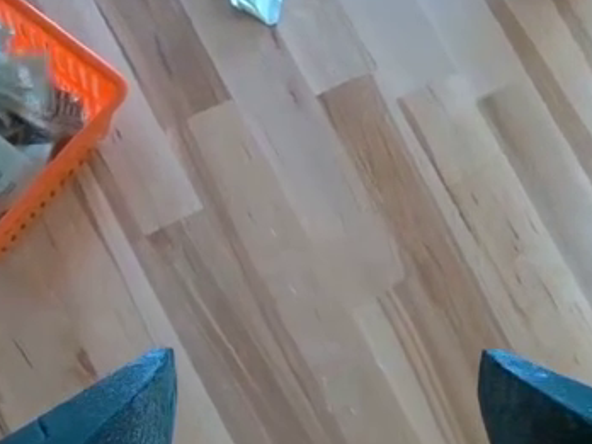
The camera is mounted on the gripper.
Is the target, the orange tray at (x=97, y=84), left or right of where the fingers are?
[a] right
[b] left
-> b
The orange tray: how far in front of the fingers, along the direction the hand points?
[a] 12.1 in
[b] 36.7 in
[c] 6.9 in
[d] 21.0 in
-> c
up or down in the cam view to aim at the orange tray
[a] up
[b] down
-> a
